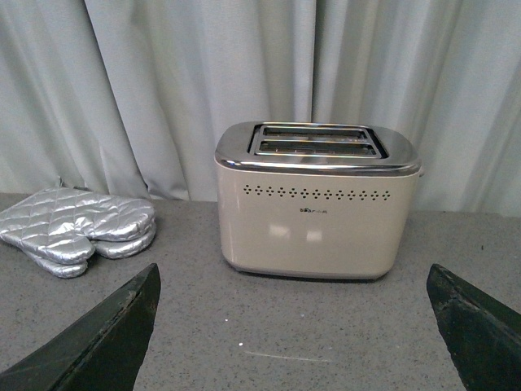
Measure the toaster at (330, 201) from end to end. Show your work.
True size ~ 23.4 cm
Edge pixels: (218, 197), (410, 204)
Size in pixels = sqrt((410 - 218)**2 + (204 - 197)**2) = 192 px
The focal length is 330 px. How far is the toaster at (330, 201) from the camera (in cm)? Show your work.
Depth = focal length * true size / size in pixels = 330 * 23.4 / 192 = 40.2 cm
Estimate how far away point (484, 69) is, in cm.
50.0
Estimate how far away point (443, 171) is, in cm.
60.4
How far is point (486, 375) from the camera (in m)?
0.08
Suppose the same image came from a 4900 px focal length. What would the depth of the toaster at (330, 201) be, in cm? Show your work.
Depth = focal length * true size / size in pixels = 4900 * 23.4 / 192 = 597.2 cm
